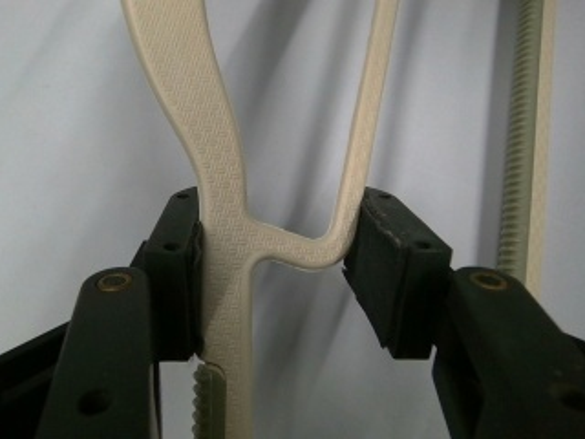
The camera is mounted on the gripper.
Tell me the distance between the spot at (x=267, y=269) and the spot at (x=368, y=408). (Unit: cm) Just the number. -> 4.7
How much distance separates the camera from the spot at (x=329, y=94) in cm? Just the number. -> 13.0
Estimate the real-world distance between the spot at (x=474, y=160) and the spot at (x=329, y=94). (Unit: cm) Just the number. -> 4.8
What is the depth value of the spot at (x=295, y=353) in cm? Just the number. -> 11.1
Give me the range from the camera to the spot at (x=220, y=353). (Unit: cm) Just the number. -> 7.9
